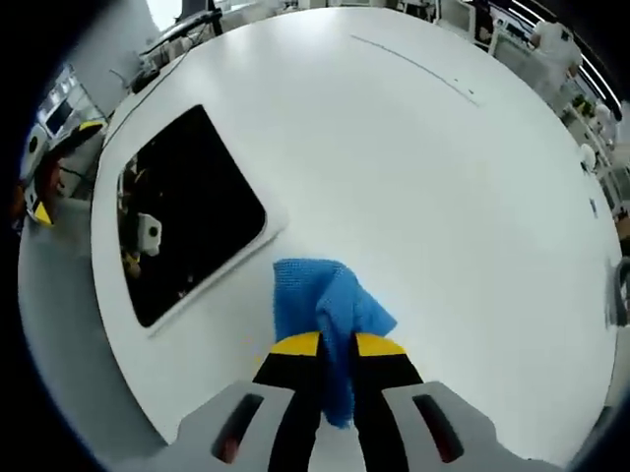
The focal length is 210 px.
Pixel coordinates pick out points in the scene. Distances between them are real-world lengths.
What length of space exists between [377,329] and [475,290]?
0.091 metres

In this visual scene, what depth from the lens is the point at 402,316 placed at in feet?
0.417

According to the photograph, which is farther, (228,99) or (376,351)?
(228,99)

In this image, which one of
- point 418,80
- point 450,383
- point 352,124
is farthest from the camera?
point 418,80

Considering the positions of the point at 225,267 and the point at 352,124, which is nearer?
the point at 225,267

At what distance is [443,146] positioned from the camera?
17.1 centimetres

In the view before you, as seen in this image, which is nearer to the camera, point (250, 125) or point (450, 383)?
point (450, 383)

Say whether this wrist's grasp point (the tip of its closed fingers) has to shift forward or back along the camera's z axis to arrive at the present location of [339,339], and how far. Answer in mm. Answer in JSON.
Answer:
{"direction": "back", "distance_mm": 31}

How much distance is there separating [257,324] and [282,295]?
0.108 ft

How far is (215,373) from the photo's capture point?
0.371 ft

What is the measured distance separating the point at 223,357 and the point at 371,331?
104mm

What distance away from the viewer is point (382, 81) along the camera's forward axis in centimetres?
20.4

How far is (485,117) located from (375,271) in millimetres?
286

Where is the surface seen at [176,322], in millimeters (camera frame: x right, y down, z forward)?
(-120, 65, 123)

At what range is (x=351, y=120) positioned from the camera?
17.7cm

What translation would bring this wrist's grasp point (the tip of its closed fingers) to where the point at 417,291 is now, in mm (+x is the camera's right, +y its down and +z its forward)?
(51, -19, 4)

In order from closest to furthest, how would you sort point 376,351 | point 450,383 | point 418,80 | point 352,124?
point 376,351 < point 450,383 < point 352,124 < point 418,80

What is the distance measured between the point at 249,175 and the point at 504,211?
0.242 m

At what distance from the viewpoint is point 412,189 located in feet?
0.507

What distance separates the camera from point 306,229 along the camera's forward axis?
5.69 inches

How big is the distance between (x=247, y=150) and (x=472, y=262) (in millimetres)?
216

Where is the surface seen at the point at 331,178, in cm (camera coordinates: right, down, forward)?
(0.2, -4.8, 15.7)

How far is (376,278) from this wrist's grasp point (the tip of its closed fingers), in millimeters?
37

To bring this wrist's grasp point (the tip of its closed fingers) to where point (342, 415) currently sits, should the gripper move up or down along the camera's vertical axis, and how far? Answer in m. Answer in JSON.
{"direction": "down", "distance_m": 0.044}

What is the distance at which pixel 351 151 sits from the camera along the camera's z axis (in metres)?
0.165

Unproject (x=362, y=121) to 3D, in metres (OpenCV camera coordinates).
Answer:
(0.034, -0.115, 0.177)

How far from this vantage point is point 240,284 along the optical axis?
0.436 ft
